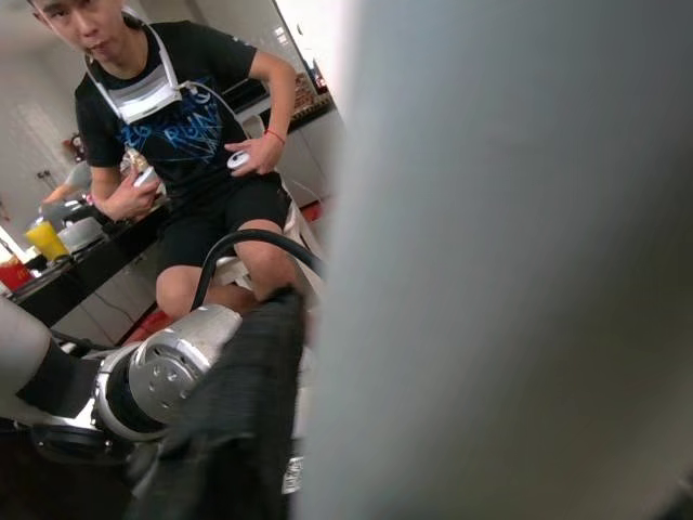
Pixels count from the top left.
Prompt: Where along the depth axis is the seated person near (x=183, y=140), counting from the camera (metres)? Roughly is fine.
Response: 1.07 m

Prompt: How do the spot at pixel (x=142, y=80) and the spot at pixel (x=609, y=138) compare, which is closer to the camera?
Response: the spot at pixel (x=609, y=138)

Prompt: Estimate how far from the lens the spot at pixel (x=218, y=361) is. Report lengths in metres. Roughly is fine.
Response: 0.08 m

